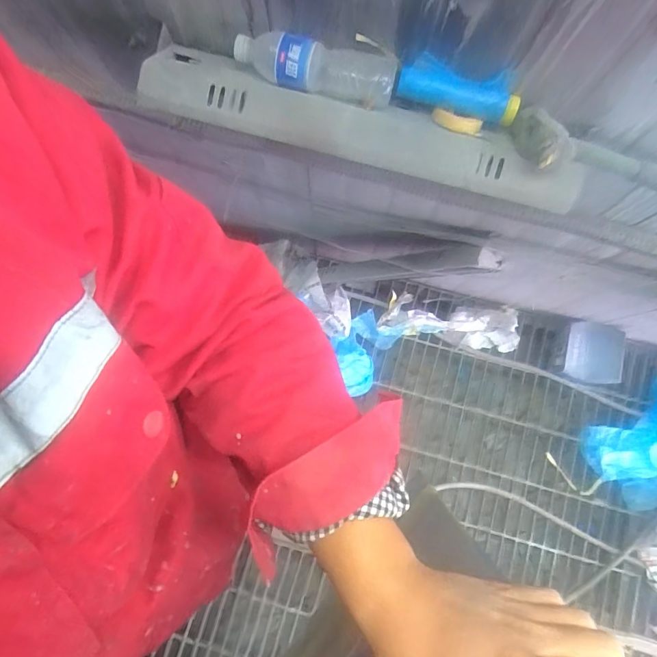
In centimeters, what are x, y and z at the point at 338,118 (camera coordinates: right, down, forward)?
(1.4, -29.5, 61.3)

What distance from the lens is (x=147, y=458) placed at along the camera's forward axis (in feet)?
0.817

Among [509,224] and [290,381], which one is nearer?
[290,381]

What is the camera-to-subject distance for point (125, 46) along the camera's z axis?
714 millimetres

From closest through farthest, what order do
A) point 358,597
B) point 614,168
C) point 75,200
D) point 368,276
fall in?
point 75,200 < point 358,597 < point 614,168 < point 368,276

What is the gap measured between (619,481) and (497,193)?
119.4 cm

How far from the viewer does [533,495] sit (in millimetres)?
1487

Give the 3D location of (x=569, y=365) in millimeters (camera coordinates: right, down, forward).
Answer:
(741, 115, 1341)

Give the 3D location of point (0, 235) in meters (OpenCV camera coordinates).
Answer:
(-0.137, -0.039, 0.181)

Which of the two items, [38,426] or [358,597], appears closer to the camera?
[38,426]

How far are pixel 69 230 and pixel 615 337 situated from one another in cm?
153.6

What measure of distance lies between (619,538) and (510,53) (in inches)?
55.39

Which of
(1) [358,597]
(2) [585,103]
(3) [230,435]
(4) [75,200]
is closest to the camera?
(4) [75,200]

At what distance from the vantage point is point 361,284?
144.1 centimetres

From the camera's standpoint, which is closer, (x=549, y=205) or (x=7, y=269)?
(x=7, y=269)

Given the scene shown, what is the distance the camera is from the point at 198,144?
923 mm

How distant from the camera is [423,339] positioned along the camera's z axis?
1431mm

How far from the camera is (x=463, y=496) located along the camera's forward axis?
4.795 ft

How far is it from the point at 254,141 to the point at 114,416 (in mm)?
752

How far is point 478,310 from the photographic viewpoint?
1.427 metres

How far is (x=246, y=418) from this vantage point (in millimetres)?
313

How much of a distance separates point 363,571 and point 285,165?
0.814 metres

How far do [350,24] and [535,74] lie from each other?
24.8 centimetres
